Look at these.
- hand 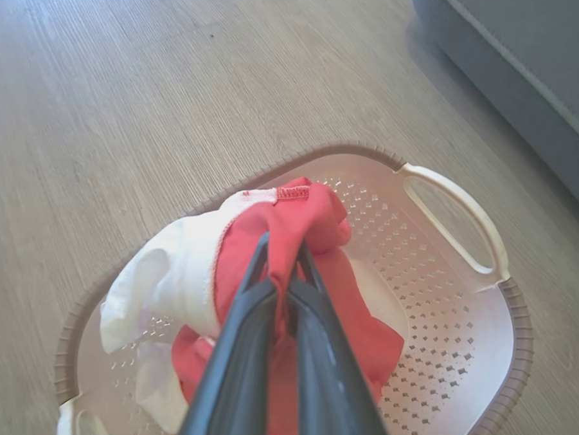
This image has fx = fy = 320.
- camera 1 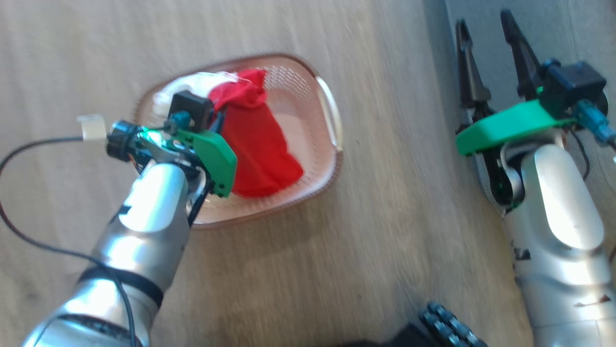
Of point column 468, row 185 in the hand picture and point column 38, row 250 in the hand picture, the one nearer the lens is point column 38, row 250 in the hand picture.
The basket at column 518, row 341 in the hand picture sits 22.0 centimeters from the camera.
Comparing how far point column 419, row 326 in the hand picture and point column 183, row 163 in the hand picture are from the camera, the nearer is point column 419, row 326 in the hand picture.
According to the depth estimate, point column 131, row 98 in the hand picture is 43.2 centimeters from the camera.
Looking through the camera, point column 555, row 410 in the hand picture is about 35.1 centimeters away.
